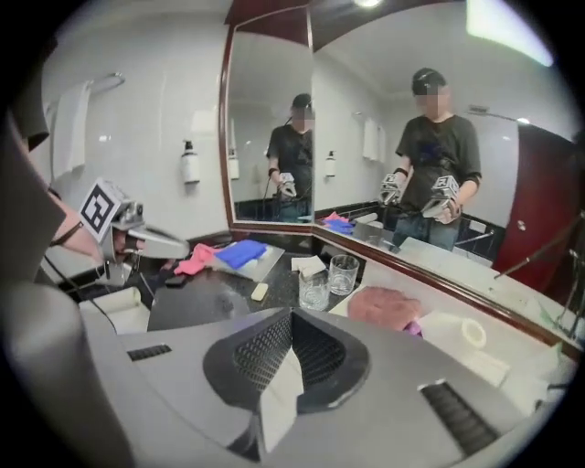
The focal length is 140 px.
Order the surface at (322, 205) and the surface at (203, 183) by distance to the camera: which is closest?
the surface at (203, 183)
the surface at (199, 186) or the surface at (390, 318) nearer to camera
the surface at (390, 318)
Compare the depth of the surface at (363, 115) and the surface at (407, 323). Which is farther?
the surface at (363, 115)
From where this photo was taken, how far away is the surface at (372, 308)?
approximately 281 mm
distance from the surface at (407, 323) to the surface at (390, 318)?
approximately 37 mm
